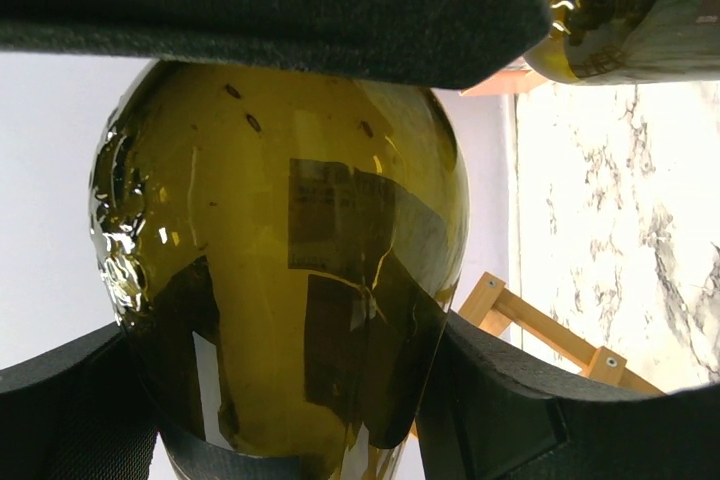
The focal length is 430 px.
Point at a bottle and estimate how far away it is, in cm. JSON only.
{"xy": [281, 184], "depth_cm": 6.4}
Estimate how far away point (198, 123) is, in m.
0.07
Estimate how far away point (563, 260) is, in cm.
51.9
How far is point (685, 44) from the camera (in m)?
0.18
